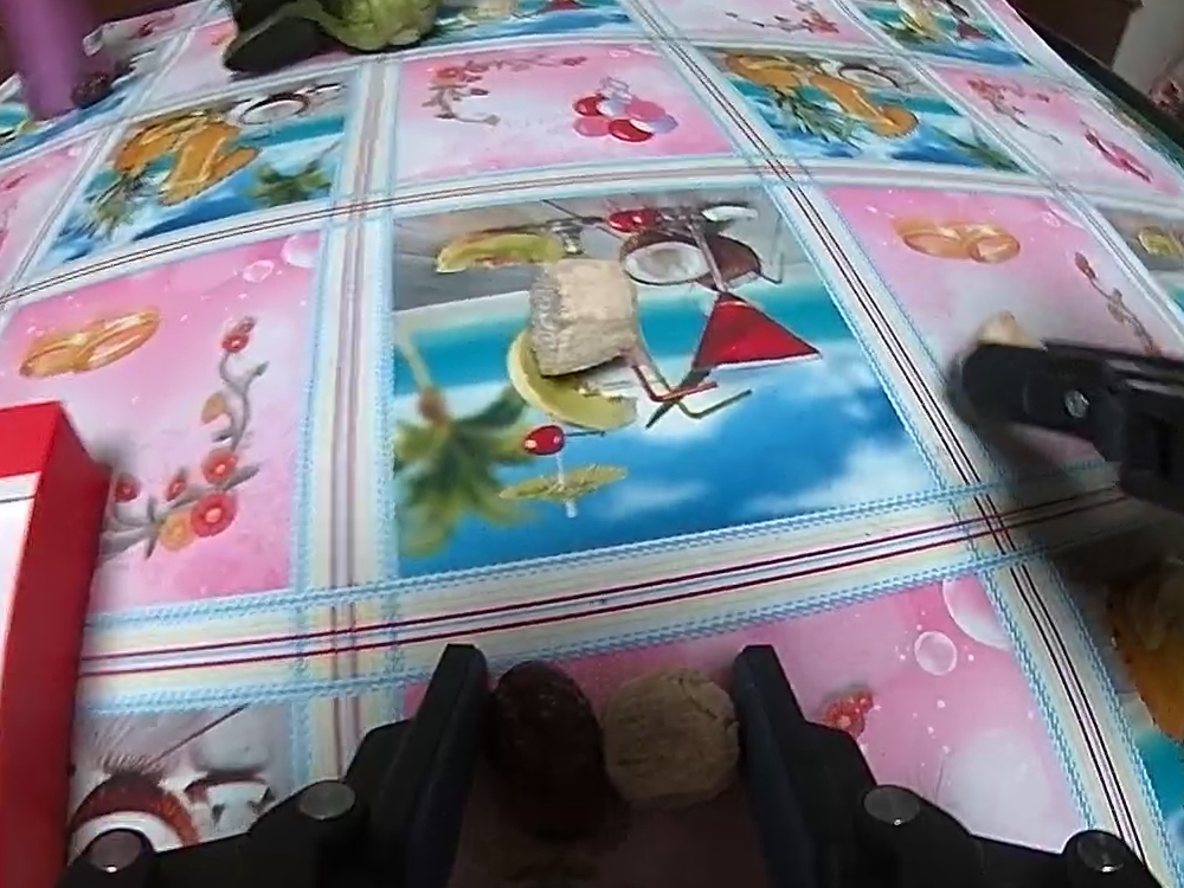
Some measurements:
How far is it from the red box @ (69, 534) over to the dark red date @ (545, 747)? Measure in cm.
11.0 cm
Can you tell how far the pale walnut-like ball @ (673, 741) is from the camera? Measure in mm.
106 mm
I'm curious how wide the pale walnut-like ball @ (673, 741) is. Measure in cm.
2.1 cm
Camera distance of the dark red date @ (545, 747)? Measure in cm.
10.6 cm
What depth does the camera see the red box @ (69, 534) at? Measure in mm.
124 mm
